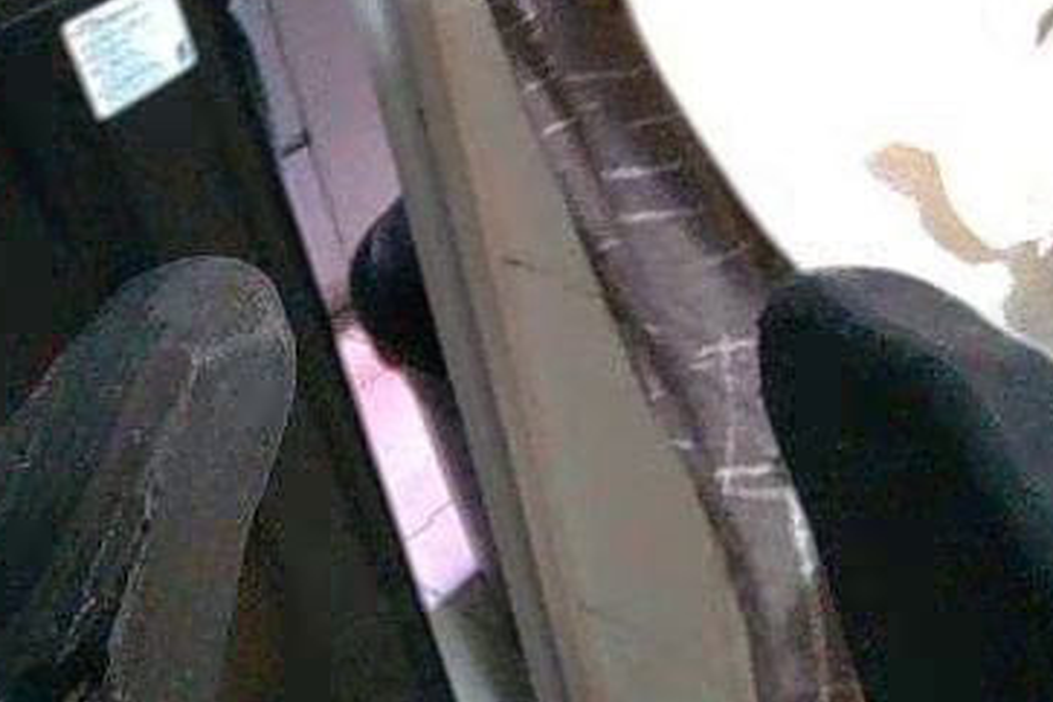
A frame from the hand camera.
Check whether the white label near [129, 47] measures more than 10 centimetres from side to side.
A: No
B: Yes
Answer:
A: No
I'd like the distance from the camera to the white label near [129, 47].
A: 7.4 centimetres
B: 27.4 centimetres
C: 14.3 centimetres
D: 52.6 centimetres
Answer:
D: 52.6 centimetres
